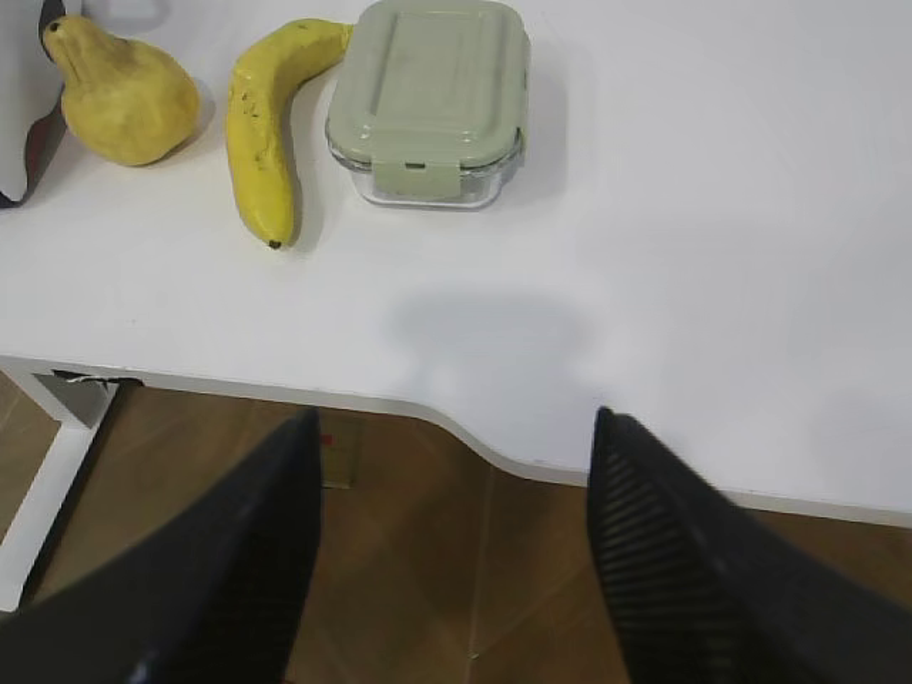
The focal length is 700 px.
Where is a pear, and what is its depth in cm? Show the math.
Location: (126, 97)
Endpoints: (91, 150), (138, 41)
Size in the image = √((138 − 91)² + (150 − 41)²) = 119 px
Real size ≈ 6.8 cm
Distance = focal length × real size / size in the image = 700 × 6.8 / 119 = 40.0 cm
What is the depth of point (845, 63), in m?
0.47
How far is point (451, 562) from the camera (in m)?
1.11
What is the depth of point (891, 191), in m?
0.41
